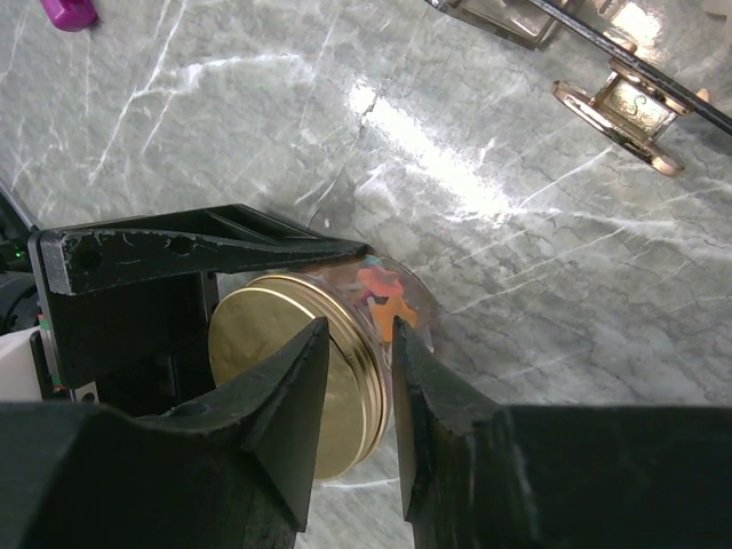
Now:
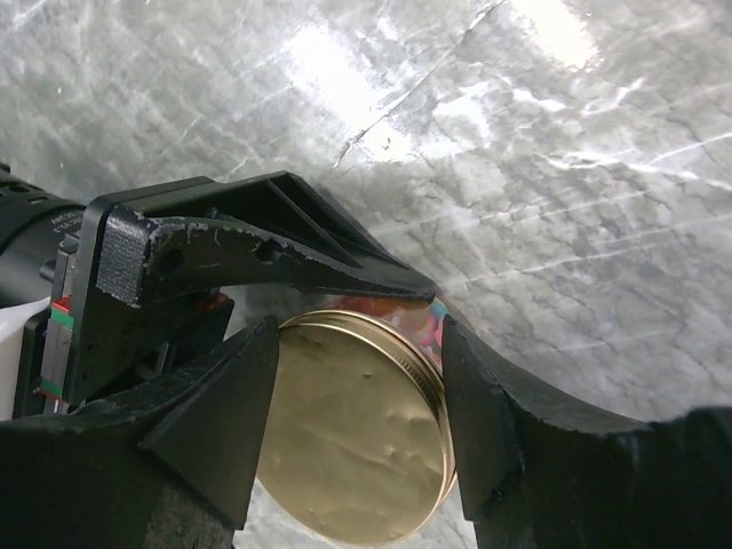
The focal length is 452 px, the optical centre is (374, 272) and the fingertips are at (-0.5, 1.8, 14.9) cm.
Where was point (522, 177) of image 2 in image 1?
[429, 234]
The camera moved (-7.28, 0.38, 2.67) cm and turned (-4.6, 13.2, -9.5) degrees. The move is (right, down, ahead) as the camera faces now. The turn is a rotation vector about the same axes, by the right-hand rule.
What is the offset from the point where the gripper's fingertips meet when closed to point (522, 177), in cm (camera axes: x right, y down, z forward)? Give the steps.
Match in image 1: (429, 234)
Lens distortion: small
Corrected for the turn = (429, 234) rotated by (4.6, -13.2, 9.5) degrees = (333, 198)
Shift in x = 333 - 522 = -189 px
Pixels from centre = 333 - 374 = -41 px
Depth = (focal length × move right - pixels from centre × move ahead) / shift = (452 × (-7.28) - (-41) × 2.67) / (-189) = (-3290.56 - (-109.47)) / (-189) = -3181.09 / (-189) = 16.8 cm
Right of the camera = (x - centre x) × depth / focal length = (522 - 374) × 16.8 / 452 = 5.5 cm
Down from the camera = (y - centre y) × depth / focal length = (177 - 272) × 16.8 / 452 = -3.5 cm
Offset = (right, down, depth) - fingertips = (5.5, -3.5, 16.8) - (-0.5, 1.8, 14.9) = (6.0, -5.3, 1.9) cm
Between the fingers? no
